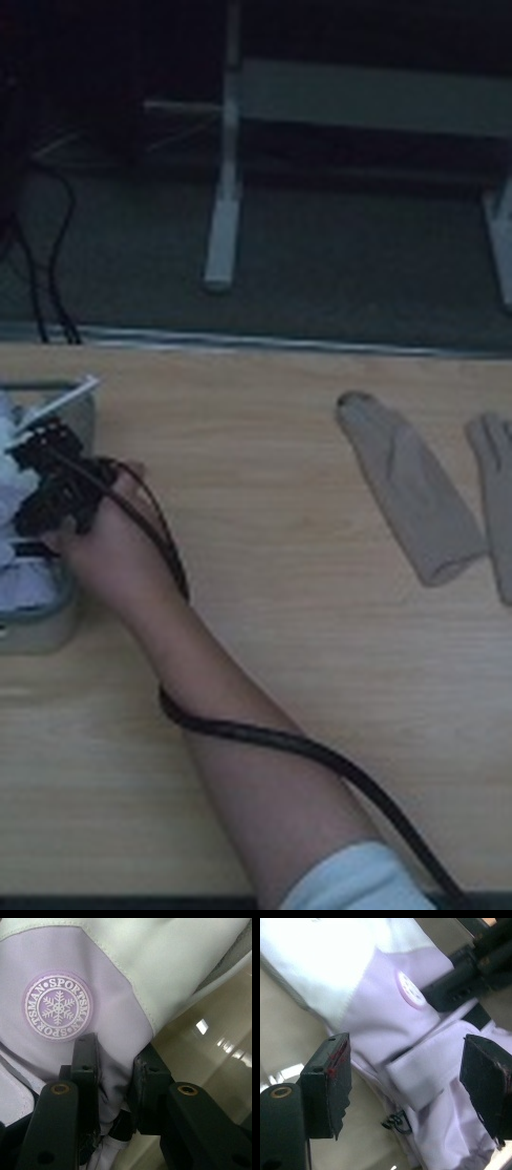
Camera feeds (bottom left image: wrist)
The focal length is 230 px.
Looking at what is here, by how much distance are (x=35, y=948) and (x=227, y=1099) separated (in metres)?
0.137

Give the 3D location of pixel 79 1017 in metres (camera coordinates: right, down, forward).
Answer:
(-0.017, -0.010, 0.081)

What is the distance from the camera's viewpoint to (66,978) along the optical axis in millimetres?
77

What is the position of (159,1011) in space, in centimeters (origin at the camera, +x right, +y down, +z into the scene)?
(1.1, -1.1, 8.1)

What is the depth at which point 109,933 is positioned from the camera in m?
0.078

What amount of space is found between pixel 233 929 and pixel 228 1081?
97mm

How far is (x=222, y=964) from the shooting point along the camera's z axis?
3.61 inches

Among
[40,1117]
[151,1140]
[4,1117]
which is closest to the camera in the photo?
[40,1117]

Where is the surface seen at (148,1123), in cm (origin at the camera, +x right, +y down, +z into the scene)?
(0.7, 2.7, 8.1)

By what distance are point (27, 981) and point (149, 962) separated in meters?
0.043

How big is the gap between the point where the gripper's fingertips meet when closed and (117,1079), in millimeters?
27

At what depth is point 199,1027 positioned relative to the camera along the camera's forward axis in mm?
161

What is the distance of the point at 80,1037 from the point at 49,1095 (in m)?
0.028

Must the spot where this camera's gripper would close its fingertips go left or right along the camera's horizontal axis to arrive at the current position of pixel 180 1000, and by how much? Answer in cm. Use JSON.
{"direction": "right", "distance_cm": 2.8}

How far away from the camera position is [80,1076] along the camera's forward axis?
69mm

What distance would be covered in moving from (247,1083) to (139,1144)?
2.98 inches

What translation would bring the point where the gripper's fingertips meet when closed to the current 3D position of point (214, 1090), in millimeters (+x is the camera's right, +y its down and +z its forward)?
(64, 23, 41)

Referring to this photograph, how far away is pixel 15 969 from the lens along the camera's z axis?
77 millimetres

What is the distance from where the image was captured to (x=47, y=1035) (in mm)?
80

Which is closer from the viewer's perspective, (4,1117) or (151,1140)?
(4,1117)

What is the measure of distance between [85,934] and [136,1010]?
3.2 cm

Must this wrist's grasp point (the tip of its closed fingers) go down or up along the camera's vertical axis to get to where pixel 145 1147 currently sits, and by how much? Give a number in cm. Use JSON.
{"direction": "down", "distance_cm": 5.5}

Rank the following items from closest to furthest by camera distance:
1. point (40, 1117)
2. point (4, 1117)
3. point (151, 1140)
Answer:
1. point (40, 1117)
2. point (4, 1117)
3. point (151, 1140)

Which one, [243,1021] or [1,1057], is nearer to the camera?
[1,1057]

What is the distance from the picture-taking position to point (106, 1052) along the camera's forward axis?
0.084m

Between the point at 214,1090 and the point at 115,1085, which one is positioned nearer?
the point at 115,1085

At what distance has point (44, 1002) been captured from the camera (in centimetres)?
7.7
